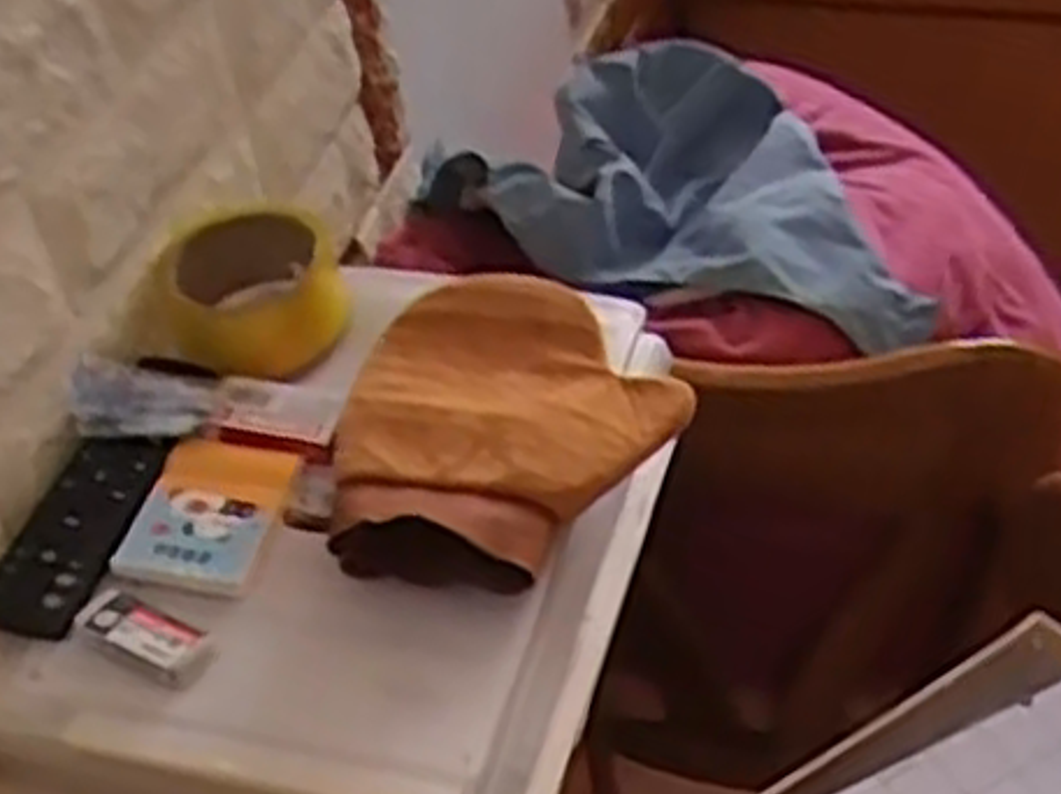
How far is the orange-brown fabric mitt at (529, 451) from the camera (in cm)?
73.6
